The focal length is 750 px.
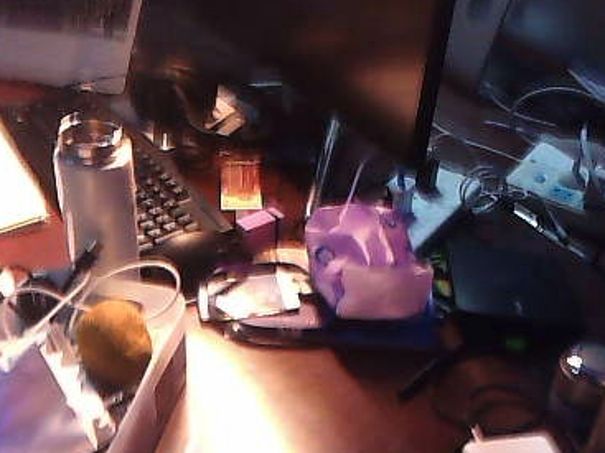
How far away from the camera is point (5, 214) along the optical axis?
925 mm

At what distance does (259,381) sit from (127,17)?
0.79m

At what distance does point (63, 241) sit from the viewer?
892mm

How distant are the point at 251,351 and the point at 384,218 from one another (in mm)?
202

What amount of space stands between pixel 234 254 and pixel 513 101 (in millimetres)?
664

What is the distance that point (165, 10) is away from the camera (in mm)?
1272

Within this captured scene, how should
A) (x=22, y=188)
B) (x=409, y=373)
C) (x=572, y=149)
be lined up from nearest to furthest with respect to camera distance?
(x=409, y=373), (x=22, y=188), (x=572, y=149)

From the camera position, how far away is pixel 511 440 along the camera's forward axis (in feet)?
2.06

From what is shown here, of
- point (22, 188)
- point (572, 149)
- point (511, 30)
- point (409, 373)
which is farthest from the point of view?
point (511, 30)

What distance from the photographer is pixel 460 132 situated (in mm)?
1190

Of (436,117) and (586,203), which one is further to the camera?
(436,117)

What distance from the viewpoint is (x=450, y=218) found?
37.48 inches

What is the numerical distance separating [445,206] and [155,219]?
36.8 centimetres

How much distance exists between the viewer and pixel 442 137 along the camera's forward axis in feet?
3.82

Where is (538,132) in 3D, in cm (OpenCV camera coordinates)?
(37.8, -15.0, 120.0)

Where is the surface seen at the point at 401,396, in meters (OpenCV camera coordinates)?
(0.095, 0.163, 0.707)

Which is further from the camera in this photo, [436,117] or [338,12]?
[436,117]

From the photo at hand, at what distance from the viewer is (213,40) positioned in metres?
1.16

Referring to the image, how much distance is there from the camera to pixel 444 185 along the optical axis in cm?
101.7

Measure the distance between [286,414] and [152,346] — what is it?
14.0cm

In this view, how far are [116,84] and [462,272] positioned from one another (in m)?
0.69

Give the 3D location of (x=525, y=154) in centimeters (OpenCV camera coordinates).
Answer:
(33.8, -11.0, 113.6)

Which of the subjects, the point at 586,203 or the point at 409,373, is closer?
the point at 409,373
